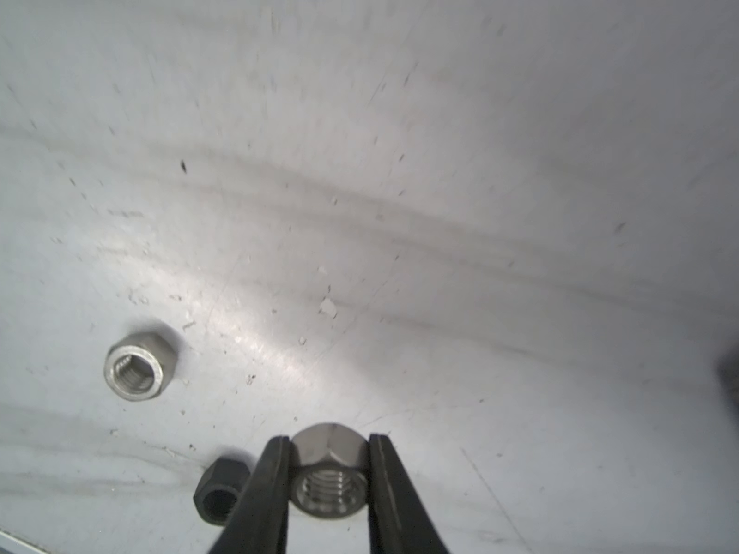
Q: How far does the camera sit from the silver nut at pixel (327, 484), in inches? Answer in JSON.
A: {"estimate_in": 3.4}
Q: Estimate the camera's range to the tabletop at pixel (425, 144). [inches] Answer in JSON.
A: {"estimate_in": 5.0}
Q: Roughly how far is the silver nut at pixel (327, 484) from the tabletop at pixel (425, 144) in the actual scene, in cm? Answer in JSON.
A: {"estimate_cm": 11.7}
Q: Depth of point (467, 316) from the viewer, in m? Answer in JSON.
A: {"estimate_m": 0.146}
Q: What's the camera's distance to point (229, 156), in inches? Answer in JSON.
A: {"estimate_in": 4.5}
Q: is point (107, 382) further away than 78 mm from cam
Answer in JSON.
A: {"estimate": true}
